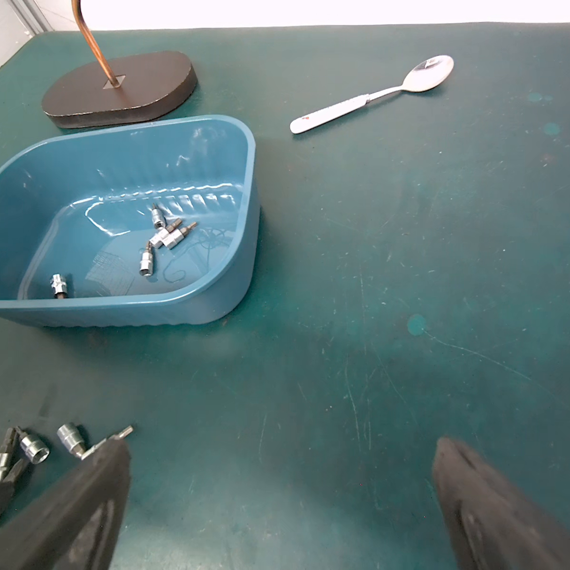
- If you cut the photo in half but wanted to keep the part of the blue storage box at <59, 214>, which half would you throw away, right or left? Return JSON.
- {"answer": "right"}
- In a left-right flipped copy of this image, is the gripper to the right or left of the spoon at <429, 74>? Return JSON.
- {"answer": "right"}
- From the camera's view, which side of the gripper is the spoon at <429, 74> not on, right or left? Return JSON.
- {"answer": "left"}
